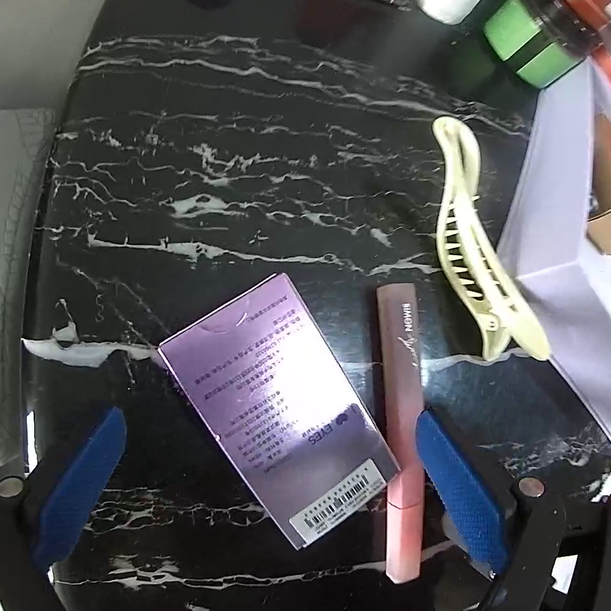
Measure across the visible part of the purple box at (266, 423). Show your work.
Actual span ≈ 4.9 cm
Edge pixels: (223, 450), (346, 377)
Span in the image = √((346 − 223)² + (450 − 377)²) = 143 px
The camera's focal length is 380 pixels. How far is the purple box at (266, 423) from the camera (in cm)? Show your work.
Depth = focal length × actual span / span in the image = 380 × 4.9 / 143 = 13.0 cm
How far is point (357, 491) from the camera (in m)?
0.12
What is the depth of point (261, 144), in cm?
15.4
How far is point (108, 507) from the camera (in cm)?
12.0
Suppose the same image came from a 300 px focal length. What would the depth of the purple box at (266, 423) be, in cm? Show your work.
Depth = focal length × actual span / span in the image = 300 × 4.9 / 143 = 10.3 cm
